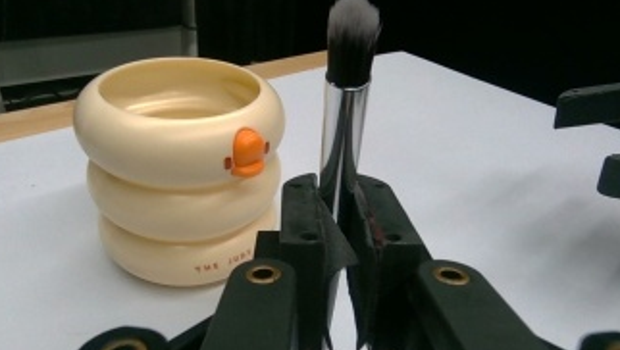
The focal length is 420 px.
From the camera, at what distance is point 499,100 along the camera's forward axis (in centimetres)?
52.1

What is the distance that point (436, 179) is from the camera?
13.79 inches

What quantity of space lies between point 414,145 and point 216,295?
0.248 m

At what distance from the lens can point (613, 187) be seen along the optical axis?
0.233 metres

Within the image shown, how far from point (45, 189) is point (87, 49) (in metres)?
1.447

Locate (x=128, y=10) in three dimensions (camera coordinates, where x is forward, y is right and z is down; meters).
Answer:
(1.527, -0.671, -0.606)

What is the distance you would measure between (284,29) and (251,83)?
7.381ft

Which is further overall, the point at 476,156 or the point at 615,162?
the point at 476,156

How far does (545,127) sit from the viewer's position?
470mm

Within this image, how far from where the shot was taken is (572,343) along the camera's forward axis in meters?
0.227

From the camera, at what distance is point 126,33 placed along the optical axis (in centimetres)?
155.8

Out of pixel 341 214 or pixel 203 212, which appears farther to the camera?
pixel 203 212

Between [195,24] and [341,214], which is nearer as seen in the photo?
[341,214]

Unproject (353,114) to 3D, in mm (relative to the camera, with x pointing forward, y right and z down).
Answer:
(89, 9, -13)

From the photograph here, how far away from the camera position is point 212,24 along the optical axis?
81.16 inches

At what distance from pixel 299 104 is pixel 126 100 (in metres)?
0.235

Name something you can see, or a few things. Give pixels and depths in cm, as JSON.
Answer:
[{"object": "makeup brush", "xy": [349, 83], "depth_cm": 8.5}, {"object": "cream ringed holder", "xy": [176, 166], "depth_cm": 17.5}]

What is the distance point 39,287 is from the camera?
0.211 metres
